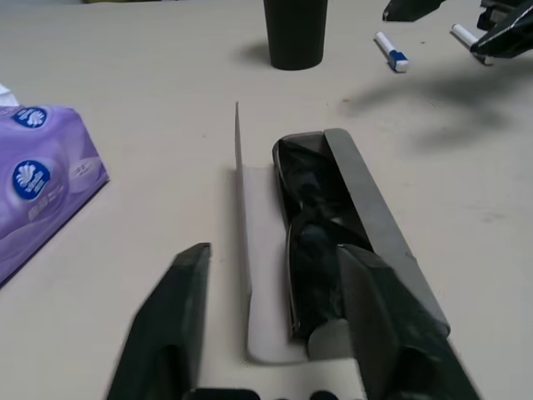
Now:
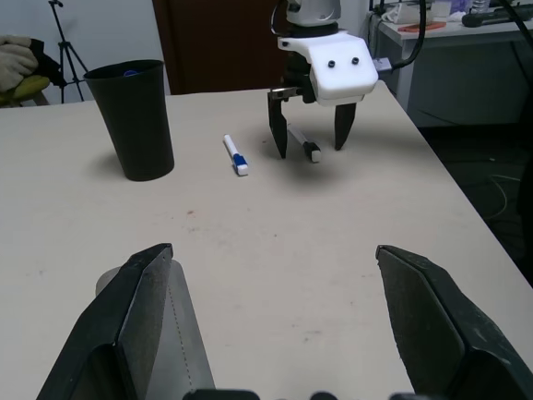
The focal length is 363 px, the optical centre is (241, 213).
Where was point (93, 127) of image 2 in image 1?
[231, 20]
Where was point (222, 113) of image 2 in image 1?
[370, 12]
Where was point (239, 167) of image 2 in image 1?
[398, 63]
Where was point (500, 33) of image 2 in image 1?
out of view
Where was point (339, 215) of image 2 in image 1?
[520, 117]
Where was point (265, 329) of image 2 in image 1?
[436, 206]
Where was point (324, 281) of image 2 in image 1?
[502, 174]
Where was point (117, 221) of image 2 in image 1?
[271, 103]
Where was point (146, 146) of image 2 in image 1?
[303, 31]
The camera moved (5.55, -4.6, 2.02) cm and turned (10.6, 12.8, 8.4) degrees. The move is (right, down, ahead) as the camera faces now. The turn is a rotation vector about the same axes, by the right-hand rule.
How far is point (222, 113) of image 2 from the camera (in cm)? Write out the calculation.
Match in image 1: (370, 12)
Lens distortion: small
Without the rotation = (370, 12) rotated by (-10.6, -12.8, -8.4) degrees = (256, 90)
Disparity in x = 256 - 222 = 34 px
Pixels from centre = 256 - 241 = 15 px
Depth = (focal length * move right - pixels from centre * move ahead) / disparity = (363 * 5.55 - 15 * 2.02) / 34 = (2014.65 - 30.3) / 34 = 1984.35 / 34 = 58.4 cm
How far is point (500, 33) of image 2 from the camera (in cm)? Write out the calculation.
Match in image 1: out of view, so can't triangulate
Depth by eye ≈ 122.6 cm
